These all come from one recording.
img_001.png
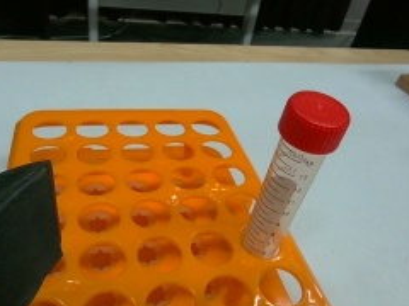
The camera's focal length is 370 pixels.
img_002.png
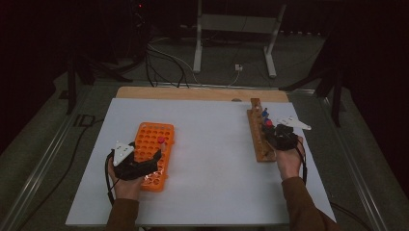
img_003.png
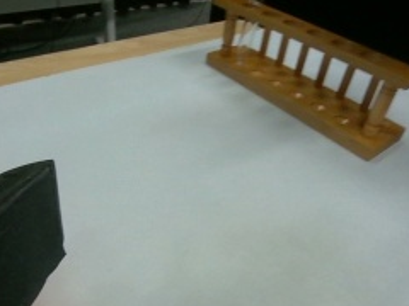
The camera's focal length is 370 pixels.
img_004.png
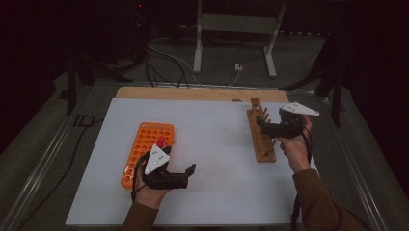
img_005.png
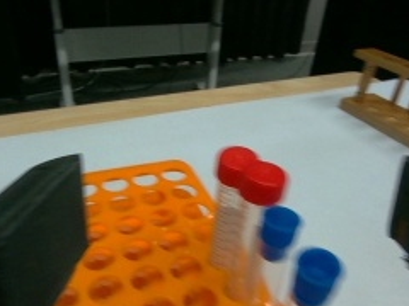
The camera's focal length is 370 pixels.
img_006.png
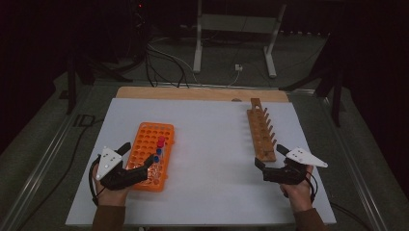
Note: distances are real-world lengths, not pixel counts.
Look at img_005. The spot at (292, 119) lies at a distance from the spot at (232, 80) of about 1891 millimetres.
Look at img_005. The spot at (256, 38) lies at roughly 2551 millimetres from the camera.
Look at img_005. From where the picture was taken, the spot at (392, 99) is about 516 millimetres away.
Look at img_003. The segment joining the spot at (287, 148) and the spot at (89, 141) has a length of 184 millimetres.
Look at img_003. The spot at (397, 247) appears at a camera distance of 273 millimetres.
